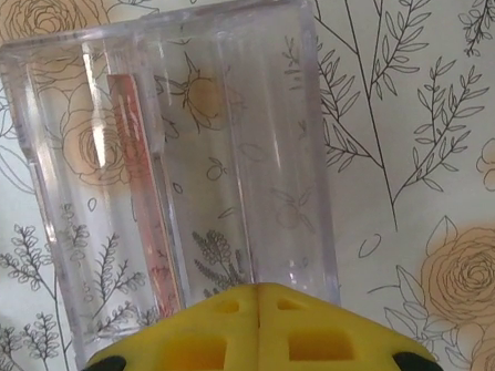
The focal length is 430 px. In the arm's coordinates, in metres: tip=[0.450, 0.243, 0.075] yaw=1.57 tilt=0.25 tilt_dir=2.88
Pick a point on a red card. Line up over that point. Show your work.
Red card: at (141, 196)
Going straight down, the gripper lands at: (244, 213)
Gap right in the picture ≈ -0.035 m
Gap up in the picture ≈ 0.007 m
Picture right, in the arm's axes = (cos(yaw), sin(yaw)) = (cos(1.57), sin(1.57)) = (0.001, 1.000)
Picture up, in the arm's axes = (-sin(yaw), cos(yaw)) = (-1.000, 0.001)
Move = gap right × picture right + gap up × picture up = -0.035 × (0.001, 1.000) + 0.007 × (-1.000, 0.001) = (-0.007, -0.035) m
New position = tip + move = (0.450, 0.243) + (-0.007, -0.035) = (0.443, 0.208) m
Length of the move = √((-0.007)² + (-0.035)²) = 0.036 m
Lined up before the move (within 0.02 m)? 0.036 ≥ 0.02, so no
